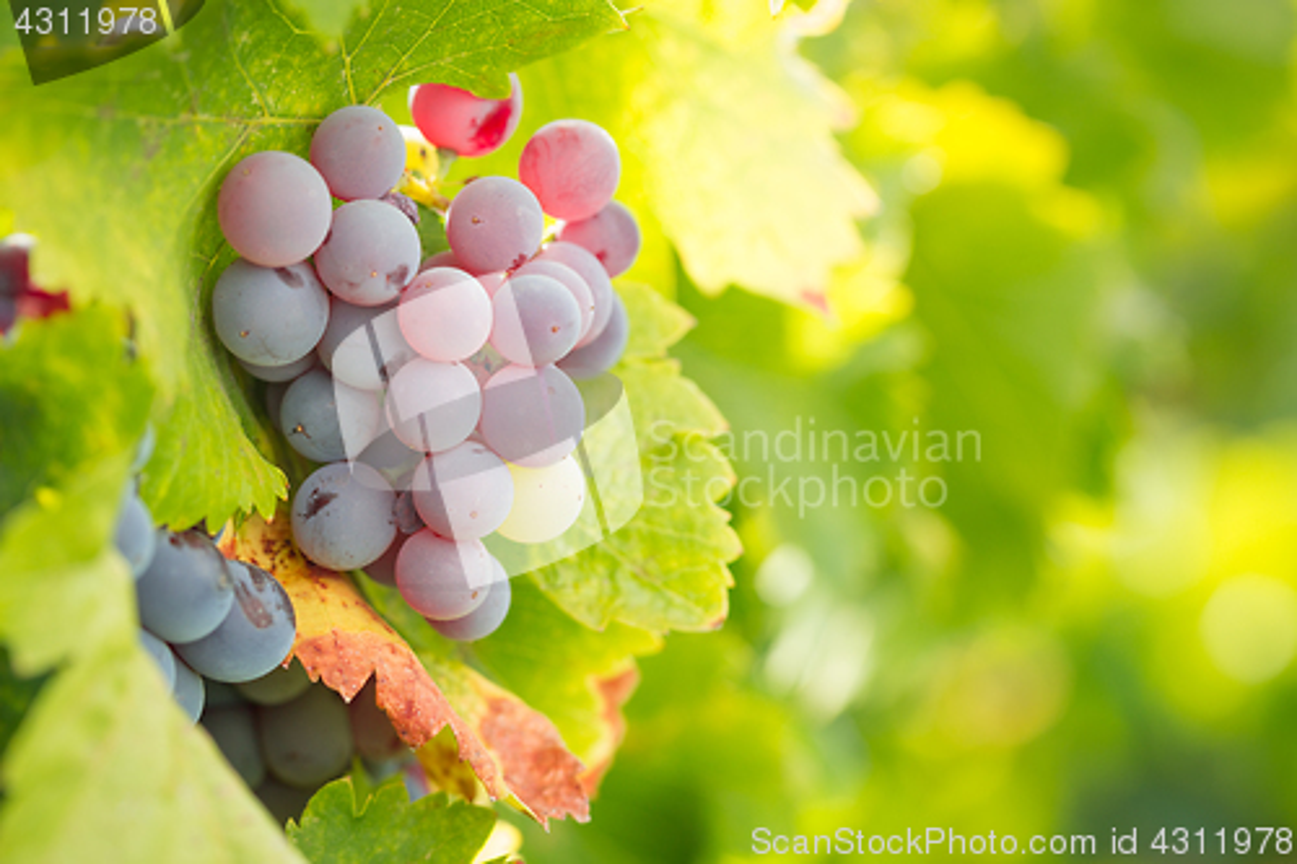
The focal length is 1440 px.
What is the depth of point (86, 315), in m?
0.158
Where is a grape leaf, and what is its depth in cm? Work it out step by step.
Location: (416, 681)
Opposite edges: (226, 533), (587, 816)
Size in the image = √((587 − 226)² + (816 − 533)²) = 459 px
Real size ≈ 6.3 cm
Distance = focal length × real size ÷ size in the image = 1440 × 6.3 ÷ 459 = 19.8 cm
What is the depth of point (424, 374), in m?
0.189
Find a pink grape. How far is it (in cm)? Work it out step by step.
Location: (268, 312)
Opposite edges: (214, 304), (328, 320)
Size in the image = √((328 − 214)² + (320 − 304)²) = 115 px
Real size ≈ 1.4 cm
Distance = focal length × real size ÷ size in the image = 1440 × 1.4 ÷ 115 = 17.5 cm
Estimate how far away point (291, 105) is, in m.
0.187
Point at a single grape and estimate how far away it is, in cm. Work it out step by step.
Location: (247, 629)
Opposite edges: (214, 675), (278, 585)
Size in the image = √((278 − 214)² + (675 − 585)²) = 110 px
Real size ≈ 1.4 cm
Distance = focal length × real size ÷ size in the image = 1440 × 1.4 ÷ 110 = 18.3 cm
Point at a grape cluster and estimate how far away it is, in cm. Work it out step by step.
Location: (431, 338)
Opposite edges: (426, 89), (437, 629)
Size in the image = √((437 − 426)² + (629 − 89)²) = 540 px
Real size ≈ 7.2 cm
Distance = focal length × real size ÷ size in the image = 1440 × 7.2 ÷ 540 = 19.2 cm
